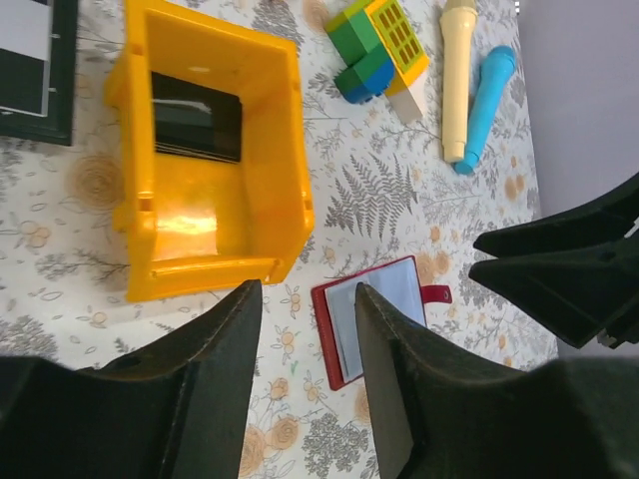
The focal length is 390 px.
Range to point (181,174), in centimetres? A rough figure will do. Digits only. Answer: 31
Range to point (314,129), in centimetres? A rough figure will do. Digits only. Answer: 40
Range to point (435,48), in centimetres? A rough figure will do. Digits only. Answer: 55
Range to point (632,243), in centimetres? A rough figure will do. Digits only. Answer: 21
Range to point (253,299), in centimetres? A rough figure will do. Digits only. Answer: 13
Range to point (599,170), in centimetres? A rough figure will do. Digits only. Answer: 68
